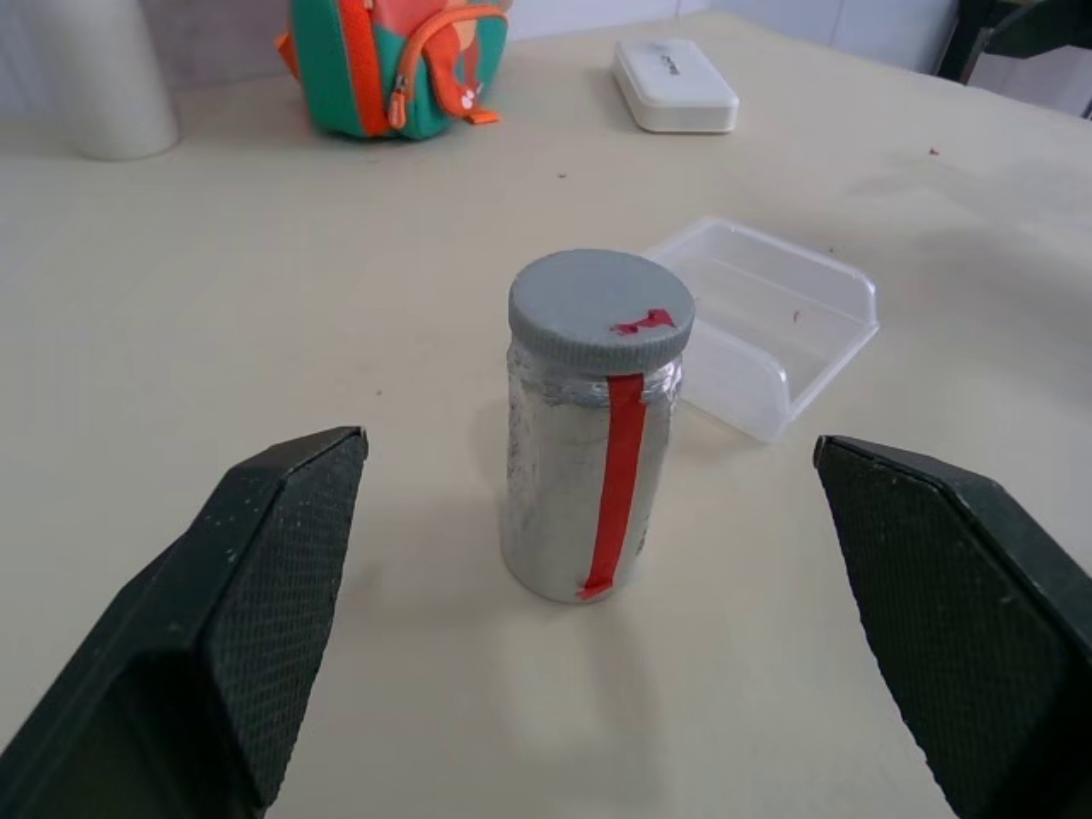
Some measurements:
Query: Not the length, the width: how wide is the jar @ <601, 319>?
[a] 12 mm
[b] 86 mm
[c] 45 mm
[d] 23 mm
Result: c
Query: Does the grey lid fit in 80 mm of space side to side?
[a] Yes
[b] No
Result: a
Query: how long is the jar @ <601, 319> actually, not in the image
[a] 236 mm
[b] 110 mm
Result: b
